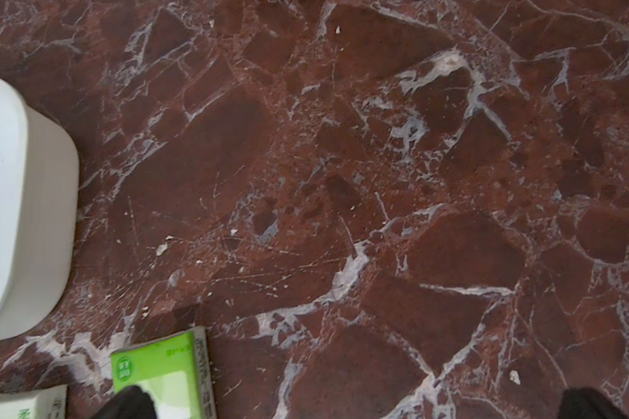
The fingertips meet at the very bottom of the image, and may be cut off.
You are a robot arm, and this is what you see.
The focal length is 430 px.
claw tip to the box at (164, 367) distance	20.2 cm
